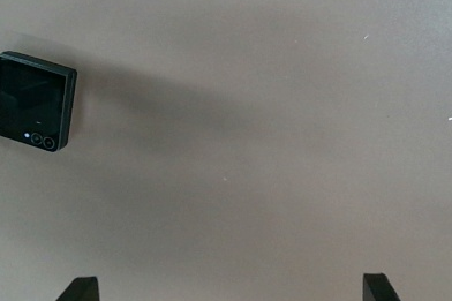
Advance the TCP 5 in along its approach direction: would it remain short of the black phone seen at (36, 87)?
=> Yes.
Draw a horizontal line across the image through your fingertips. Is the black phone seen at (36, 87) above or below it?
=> The black phone seen at (36, 87) appears above the fingertips in the image.
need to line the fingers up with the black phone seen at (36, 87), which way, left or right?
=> Going by the photo, left.
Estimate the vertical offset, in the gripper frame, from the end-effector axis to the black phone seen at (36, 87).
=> Shift 2.4 in up.
